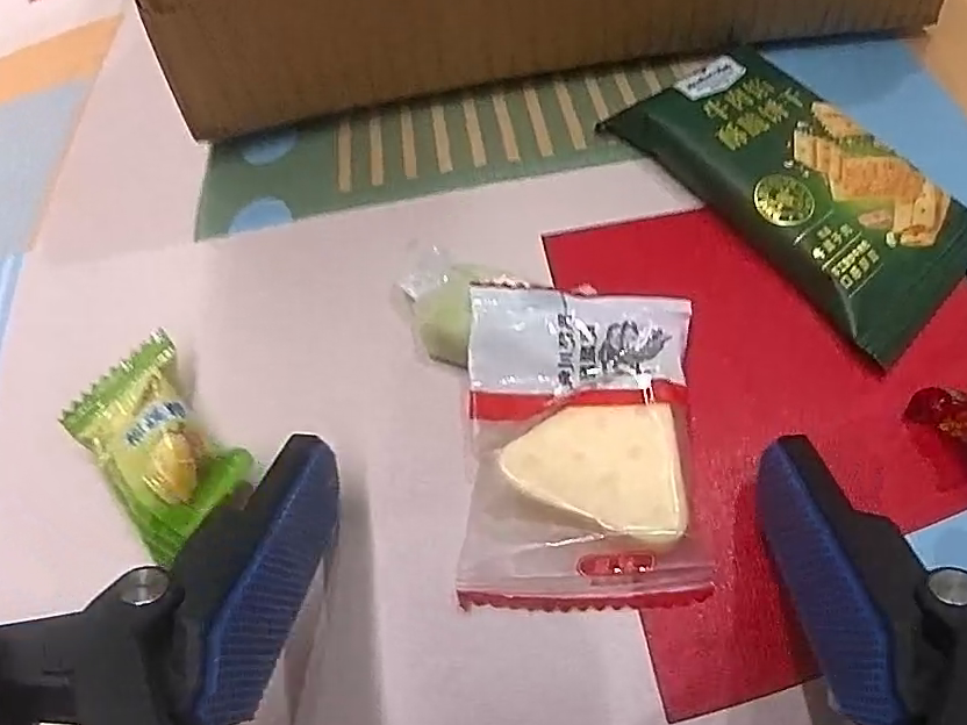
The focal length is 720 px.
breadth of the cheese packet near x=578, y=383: 38 mm
